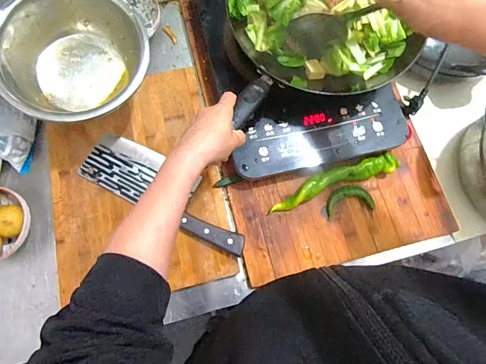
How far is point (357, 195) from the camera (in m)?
0.58
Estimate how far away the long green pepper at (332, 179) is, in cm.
59.5
